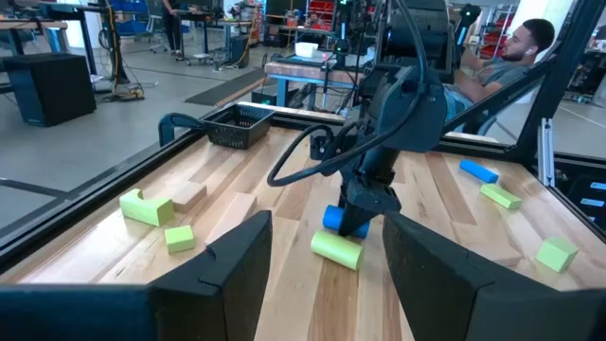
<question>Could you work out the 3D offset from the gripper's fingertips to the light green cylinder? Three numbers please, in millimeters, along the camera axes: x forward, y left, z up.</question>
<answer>(262, -22, -69)</answer>
